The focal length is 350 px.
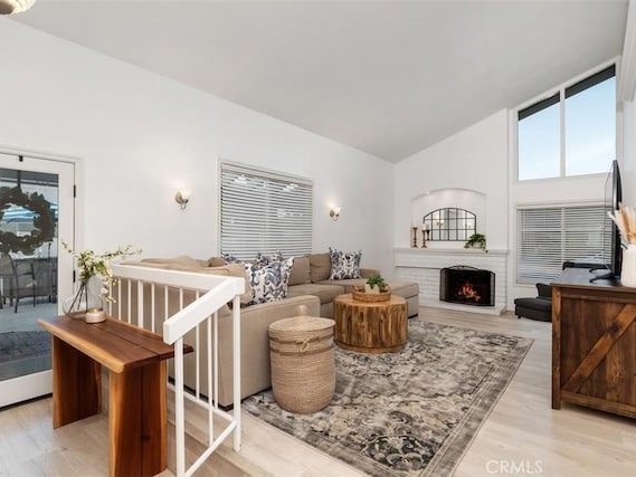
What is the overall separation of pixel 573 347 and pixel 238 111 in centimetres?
419

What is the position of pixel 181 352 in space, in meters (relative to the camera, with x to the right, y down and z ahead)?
(-0.62, 0.52, 1.59)

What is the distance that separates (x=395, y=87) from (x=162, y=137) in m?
3.03

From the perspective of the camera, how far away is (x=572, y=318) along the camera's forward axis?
2392mm

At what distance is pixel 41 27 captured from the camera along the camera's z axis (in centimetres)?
282

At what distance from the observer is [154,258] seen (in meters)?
3.46

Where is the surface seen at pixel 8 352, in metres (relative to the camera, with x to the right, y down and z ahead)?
(-2.40, 0.89, 2.73)

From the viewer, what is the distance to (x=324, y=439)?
2.09 metres

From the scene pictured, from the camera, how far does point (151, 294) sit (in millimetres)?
2649

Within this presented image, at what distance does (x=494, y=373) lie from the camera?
10.3 ft

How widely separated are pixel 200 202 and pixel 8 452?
265cm

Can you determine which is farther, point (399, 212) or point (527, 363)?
point (399, 212)

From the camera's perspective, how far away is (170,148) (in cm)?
375

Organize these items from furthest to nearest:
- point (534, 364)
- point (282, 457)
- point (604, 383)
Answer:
point (534, 364) > point (604, 383) > point (282, 457)

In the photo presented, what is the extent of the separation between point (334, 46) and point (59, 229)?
3146 mm

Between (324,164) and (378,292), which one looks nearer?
(378,292)

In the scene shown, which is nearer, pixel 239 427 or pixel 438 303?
pixel 239 427

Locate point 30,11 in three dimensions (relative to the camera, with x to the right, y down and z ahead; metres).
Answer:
(-2.18, -1.72, 2.67)

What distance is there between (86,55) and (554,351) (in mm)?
4466

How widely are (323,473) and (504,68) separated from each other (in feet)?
17.4

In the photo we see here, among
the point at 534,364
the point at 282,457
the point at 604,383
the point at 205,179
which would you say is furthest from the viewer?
the point at 205,179

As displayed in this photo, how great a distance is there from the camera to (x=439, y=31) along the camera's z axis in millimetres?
3778

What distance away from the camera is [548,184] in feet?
19.1
